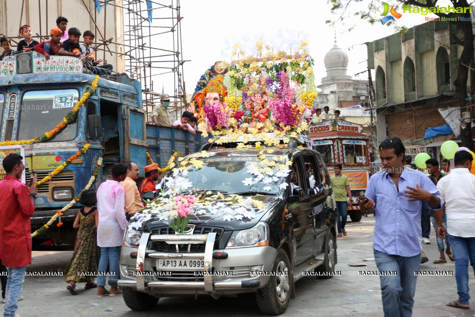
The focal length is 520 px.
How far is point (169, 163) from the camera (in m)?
7.363
